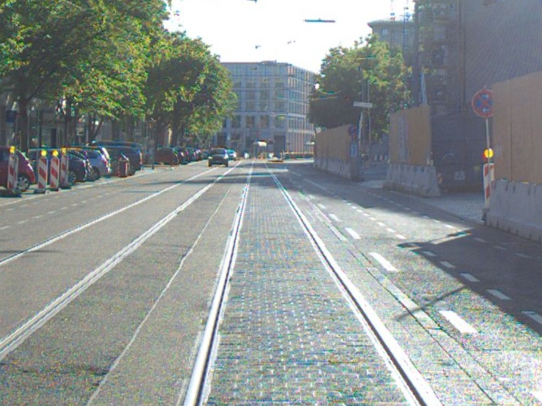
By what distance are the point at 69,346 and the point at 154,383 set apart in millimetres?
1652

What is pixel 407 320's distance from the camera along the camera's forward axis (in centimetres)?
1165

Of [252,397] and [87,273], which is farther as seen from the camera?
[87,273]

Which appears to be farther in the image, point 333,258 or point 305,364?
point 333,258

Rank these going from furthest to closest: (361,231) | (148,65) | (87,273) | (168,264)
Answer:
(148,65) → (361,231) → (168,264) → (87,273)

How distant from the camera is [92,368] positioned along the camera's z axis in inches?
356

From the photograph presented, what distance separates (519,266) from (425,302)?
486 centimetres

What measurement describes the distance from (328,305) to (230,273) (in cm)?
408

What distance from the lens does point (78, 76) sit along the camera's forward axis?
2030 inches

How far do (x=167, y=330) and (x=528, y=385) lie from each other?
11.8 ft

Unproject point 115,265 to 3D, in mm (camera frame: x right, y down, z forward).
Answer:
(-2026, 768, 16913)

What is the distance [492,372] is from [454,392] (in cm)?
83

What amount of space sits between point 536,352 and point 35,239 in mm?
13206

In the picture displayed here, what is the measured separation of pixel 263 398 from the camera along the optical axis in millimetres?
8025

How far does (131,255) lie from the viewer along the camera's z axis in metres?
18.3

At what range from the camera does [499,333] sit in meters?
11.2

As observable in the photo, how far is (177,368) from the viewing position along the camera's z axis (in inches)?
360

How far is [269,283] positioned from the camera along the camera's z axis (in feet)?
49.6

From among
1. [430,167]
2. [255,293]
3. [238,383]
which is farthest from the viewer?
[430,167]

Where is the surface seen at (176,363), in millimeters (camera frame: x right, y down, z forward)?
(-672, 1096, 9306)

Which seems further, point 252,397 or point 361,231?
point 361,231

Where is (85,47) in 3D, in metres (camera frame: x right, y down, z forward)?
(-7.46, -5.99, 51.99)

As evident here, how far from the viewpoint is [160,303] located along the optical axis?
12.9 metres
